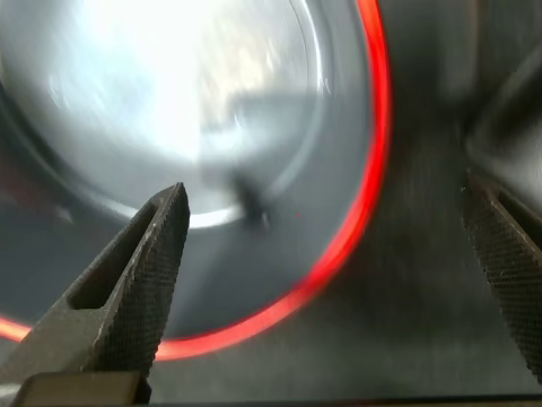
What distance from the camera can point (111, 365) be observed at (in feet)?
0.24

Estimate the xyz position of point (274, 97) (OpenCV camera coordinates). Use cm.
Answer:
(0.2, -4.1, 14.2)

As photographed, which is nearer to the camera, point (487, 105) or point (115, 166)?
point (487, 105)

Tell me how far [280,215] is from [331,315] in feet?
0.22

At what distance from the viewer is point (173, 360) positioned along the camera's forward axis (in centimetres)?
21.0

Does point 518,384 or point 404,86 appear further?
point 518,384

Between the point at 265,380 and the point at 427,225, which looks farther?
the point at 265,380

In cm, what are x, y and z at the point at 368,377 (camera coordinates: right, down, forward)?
(5.7, 10.1, 21.0)

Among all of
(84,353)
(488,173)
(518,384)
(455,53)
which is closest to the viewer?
(84,353)

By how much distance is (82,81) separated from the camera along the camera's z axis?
0.14m

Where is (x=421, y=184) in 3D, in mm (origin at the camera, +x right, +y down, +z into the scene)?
(66, -8, 155)

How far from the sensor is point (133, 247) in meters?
0.10

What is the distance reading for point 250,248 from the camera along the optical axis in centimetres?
15.9

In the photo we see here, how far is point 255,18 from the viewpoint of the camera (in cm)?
12.9

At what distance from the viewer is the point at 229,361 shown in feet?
0.69

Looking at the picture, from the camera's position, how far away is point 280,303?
0.380ft

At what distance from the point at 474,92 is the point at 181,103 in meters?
0.12

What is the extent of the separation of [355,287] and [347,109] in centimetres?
9.0

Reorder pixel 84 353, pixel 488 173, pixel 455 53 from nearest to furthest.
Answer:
pixel 84 353, pixel 455 53, pixel 488 173

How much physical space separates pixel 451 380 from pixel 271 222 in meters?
0.15

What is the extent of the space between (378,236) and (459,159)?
0.159 feet

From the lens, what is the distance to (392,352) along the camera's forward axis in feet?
0.66

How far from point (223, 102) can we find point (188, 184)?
4.0 cm
